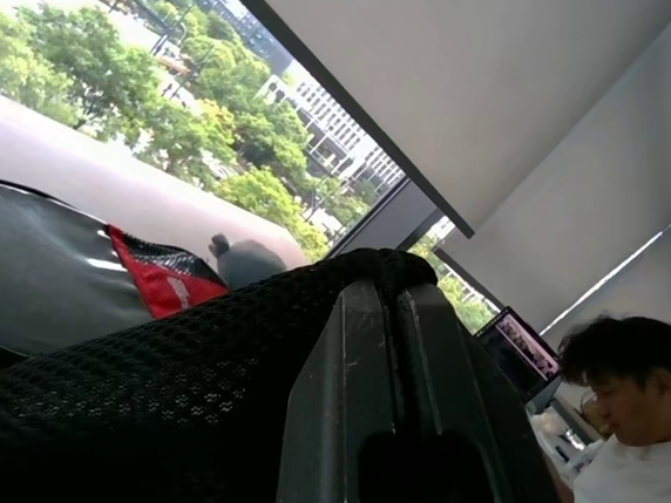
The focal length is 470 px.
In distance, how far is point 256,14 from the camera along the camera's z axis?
0.56 meters

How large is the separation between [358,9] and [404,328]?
66.2 centimetres

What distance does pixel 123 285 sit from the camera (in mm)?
373

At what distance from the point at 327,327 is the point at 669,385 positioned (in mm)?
1018

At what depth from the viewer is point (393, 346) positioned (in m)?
0.07

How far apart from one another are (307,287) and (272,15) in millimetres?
558

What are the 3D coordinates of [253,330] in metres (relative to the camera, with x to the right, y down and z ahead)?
(-0.018, 0.017, 0.100)

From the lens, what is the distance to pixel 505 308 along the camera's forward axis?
4.232 ft

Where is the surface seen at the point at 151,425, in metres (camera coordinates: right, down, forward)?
(-0.038, 0.036, 0.094)

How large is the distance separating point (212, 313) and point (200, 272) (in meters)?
0.38

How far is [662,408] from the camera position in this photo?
838 millimetres

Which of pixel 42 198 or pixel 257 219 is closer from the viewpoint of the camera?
pixel 42 198

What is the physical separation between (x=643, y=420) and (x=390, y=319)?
3.279 ft

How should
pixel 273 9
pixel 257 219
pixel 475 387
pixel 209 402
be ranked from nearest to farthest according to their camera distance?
pixel 475 387
pixel 209 402
pixel 273 9
pixel 257 219

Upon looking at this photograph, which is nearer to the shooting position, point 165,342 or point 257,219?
point 165,342

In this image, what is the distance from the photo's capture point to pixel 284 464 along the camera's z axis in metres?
0.06

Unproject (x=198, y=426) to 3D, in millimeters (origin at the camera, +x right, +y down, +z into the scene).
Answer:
(-27, 35, 92)

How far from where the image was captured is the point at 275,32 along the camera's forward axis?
1.913 ft

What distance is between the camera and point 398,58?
28.91 inches

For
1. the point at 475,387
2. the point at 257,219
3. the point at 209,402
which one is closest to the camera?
the point at 475,387

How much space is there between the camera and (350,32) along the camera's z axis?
2.150 ft

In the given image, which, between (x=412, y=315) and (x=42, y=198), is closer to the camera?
(x=412, y=315)

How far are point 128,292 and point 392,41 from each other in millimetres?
549
